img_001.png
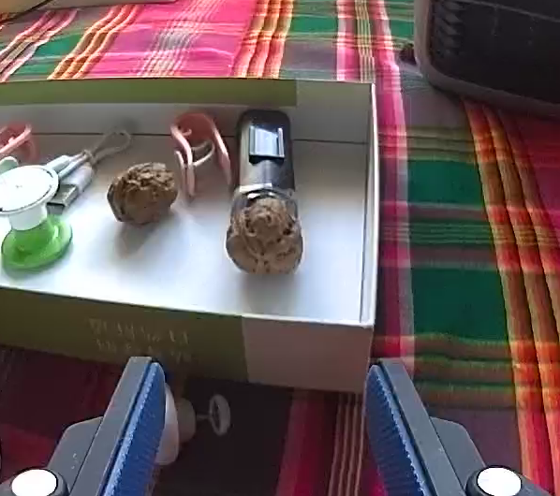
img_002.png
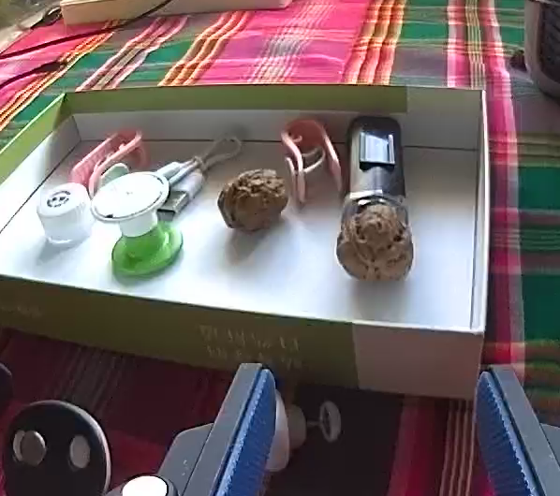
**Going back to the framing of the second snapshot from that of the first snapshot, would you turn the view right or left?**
Left

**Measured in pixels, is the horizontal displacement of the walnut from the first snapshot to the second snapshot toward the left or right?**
Right

